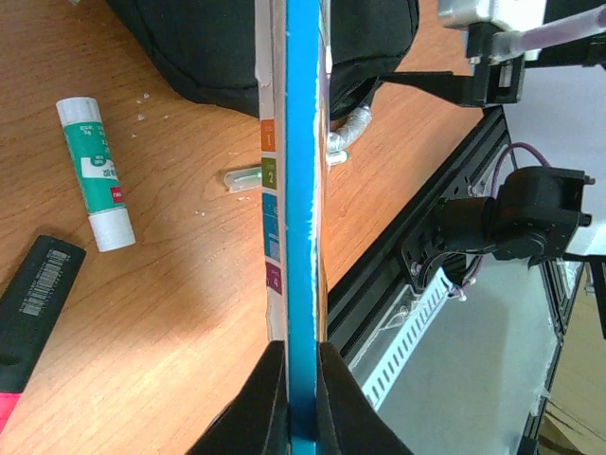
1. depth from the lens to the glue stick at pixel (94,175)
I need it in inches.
7.7 inches
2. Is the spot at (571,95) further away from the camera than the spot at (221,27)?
yep
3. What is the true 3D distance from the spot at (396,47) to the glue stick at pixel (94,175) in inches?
10.7 inches
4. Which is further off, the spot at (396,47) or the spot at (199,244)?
the spot at (396,47)
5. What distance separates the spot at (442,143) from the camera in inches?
19.6 inches
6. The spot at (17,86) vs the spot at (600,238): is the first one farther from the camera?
nope
